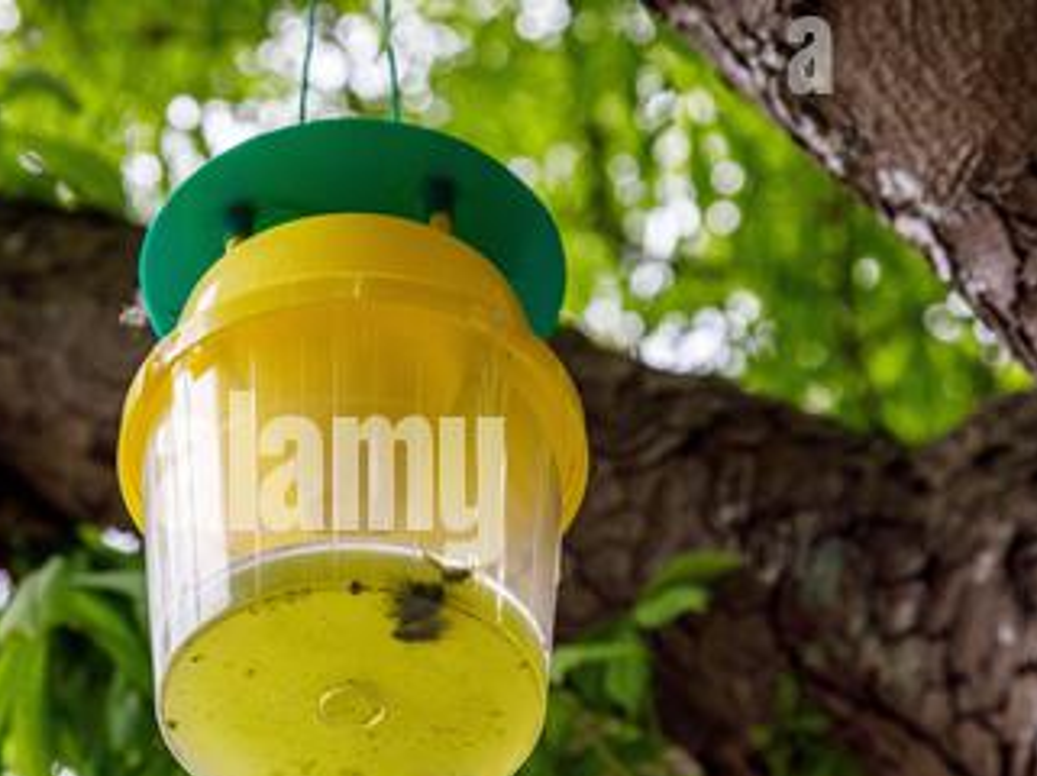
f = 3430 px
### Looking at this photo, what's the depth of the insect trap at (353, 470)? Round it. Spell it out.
one hundred sixteen centimetres

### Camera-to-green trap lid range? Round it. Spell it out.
one hundred twenty-four centimetres

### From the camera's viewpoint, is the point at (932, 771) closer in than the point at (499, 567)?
nope

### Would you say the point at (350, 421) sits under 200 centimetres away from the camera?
yep

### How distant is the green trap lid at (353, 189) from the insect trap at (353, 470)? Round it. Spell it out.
thirteen centimetres

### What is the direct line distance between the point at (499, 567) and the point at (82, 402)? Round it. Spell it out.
seventy-nine centimetres

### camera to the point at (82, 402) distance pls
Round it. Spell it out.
one hundred ninety-three centimetres

